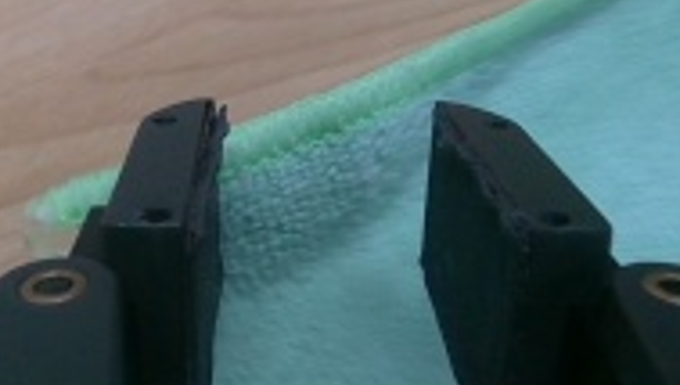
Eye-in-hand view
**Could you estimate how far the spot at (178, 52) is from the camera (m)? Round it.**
I'd estimate 0.14 meters.

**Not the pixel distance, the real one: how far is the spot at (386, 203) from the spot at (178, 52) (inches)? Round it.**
Around 2 inches.

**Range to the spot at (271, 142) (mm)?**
113 millimeters.

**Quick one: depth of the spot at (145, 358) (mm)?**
Close to 78 millimeters.

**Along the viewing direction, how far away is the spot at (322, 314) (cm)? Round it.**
Depth: 11 centimeters.

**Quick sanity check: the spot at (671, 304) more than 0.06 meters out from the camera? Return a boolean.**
True

